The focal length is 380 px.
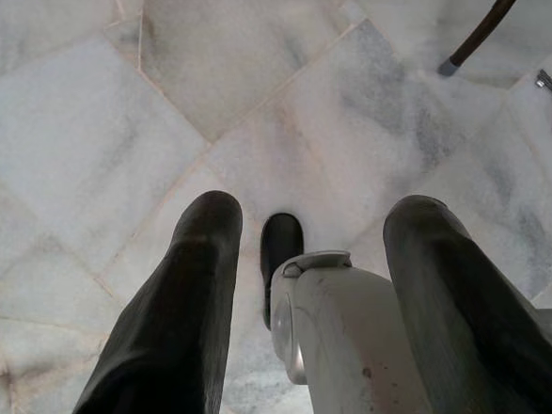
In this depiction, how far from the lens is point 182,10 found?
632 mm

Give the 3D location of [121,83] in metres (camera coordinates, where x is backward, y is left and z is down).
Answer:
(-0.634, 0.254, -0.204)

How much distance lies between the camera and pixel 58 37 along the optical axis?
63.2 cm

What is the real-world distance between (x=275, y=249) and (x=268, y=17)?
38.5 cm

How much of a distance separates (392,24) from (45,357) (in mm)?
802

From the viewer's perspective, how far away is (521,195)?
0.656m

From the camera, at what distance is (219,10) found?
633mm

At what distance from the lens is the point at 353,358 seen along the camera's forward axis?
4.99 inches

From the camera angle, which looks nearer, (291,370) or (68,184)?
(291,370)

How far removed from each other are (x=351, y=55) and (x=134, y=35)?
14.19 inches

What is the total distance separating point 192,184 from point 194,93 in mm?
151

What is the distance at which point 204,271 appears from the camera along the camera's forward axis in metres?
0.069

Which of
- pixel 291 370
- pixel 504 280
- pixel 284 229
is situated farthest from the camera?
pixel 284 229

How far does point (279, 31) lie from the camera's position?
2.085 ft

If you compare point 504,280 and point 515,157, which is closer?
point 504,280

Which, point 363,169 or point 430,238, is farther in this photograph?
point 363,169

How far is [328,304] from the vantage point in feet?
0.620

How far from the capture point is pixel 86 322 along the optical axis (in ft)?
2.107

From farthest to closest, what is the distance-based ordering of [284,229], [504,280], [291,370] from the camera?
[284,229]
[291,370]
[504,280]

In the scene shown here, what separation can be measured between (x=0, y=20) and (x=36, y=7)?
0.061 metres

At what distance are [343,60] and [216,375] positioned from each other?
0.642 metres

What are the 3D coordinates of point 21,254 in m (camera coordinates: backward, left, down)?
(-0.641, 0.419, 0.078)

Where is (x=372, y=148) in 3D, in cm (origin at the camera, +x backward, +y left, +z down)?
(-64.5, -16.4, -10.0)
